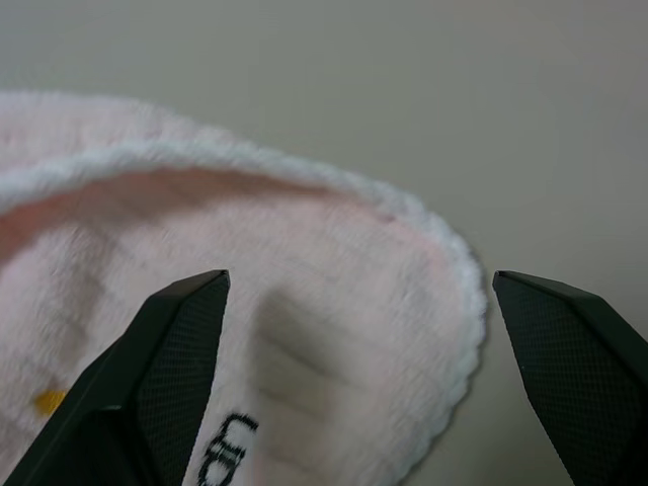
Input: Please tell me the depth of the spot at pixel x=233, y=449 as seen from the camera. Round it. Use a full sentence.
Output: Relative to the camera, the spot at pixel x=233, y=449 sits at a depth of 10 cm.
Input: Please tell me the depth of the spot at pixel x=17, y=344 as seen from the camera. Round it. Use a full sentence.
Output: Relative to the camera, the spot at pixel x=17, y=344 sits at a depth of 10 cm.
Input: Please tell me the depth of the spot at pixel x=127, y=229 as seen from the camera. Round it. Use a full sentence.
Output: Relative to the camera, the spot at pixel x=127, y=229 sits at a depth of 12 cm.
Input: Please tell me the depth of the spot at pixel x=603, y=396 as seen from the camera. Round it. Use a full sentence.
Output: Relative to the camera, the spot at pixel x=603, y=396 sits at a depth of 6 cm.
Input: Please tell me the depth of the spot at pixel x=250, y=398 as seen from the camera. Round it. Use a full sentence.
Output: Relative to the camera, the spot at pixel x=250, y=398 sits at a depth of 11 cm.
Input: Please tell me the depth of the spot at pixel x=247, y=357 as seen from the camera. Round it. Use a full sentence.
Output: Relative to the camera, the spot at pixel x=247, y=357 sits at a depth of 11 cm.
